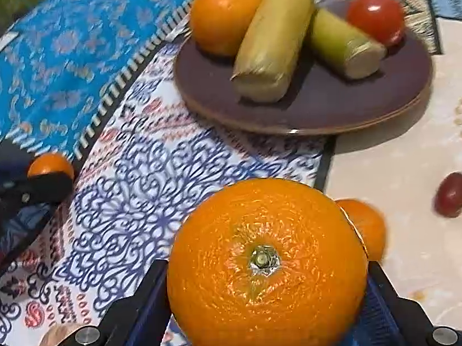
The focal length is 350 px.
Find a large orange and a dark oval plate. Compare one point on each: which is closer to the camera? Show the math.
Large orange: pixel (268, 261), depth: about 8.8 cm
Dark oval plate: pixel (321, 104), depth: about 22.0 cm
Compare the depths: 8.8 < 22.0
Answer: large orange
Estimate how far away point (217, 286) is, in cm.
8.8
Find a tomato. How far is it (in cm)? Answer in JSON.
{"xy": [377, 13], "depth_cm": 22.6}
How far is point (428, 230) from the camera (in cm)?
17.0
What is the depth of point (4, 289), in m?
0.158
